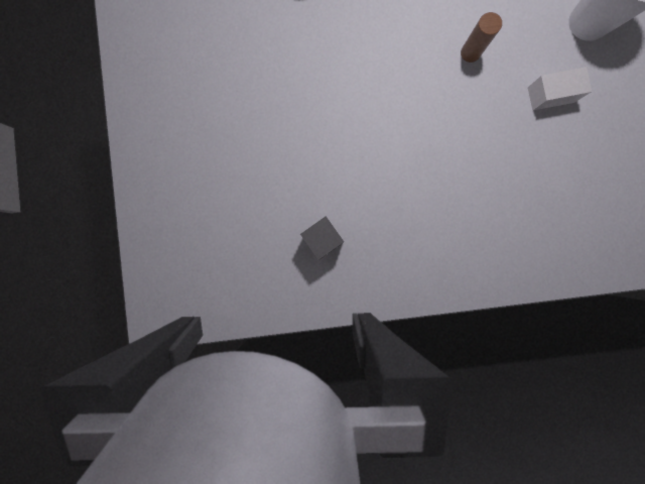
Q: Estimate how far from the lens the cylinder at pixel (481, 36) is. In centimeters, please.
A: 36.7
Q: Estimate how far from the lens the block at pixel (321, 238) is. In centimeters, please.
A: 37.0
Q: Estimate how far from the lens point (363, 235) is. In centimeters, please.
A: 40.9
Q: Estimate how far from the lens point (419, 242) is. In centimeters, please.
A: 40.6
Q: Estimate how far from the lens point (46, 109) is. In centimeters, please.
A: 122.6
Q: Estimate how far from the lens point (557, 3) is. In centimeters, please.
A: 41.0
